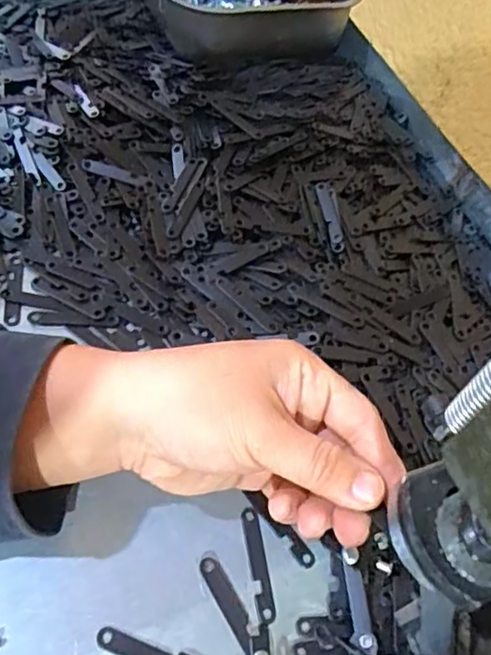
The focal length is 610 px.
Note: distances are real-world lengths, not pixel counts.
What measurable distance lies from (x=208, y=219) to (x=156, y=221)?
35 mm

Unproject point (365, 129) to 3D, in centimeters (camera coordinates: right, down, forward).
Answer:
(9.6, -15.9, 47.8)

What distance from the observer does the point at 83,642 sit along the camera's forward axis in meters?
0.276

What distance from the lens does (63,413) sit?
0.255 m

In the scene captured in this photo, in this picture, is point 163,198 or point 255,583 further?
point 163,198

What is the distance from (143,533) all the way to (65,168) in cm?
25.0

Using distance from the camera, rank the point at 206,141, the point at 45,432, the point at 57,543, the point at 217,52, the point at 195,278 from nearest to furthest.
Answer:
the point at 45,432, the point at 57,543, the point at 195,278, the point at 206,141, the point at 217,52

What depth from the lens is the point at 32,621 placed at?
0.278 m

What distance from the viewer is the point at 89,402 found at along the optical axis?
0.828 feet

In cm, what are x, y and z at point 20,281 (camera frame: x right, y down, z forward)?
(-13.7, -2.9, 37.4)

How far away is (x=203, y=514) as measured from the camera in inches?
12.37

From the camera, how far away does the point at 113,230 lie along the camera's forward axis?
1.310 ft

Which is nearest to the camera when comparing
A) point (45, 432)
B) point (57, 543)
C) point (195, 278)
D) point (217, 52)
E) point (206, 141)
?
point (45, 432)

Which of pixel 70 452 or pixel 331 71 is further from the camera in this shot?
pixel 331 71

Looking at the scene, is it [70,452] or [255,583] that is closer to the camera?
[70,452]

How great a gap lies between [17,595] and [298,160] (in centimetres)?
32.3

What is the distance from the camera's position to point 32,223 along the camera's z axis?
1.287ft

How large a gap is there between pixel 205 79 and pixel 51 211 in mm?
165

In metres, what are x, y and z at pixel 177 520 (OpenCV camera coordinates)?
(-0.033, 0.094, 0.310)

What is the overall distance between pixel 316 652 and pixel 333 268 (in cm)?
22.0

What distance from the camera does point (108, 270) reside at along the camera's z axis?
0.385 metres

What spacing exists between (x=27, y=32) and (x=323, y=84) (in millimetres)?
249

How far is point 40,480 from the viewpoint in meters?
0.278
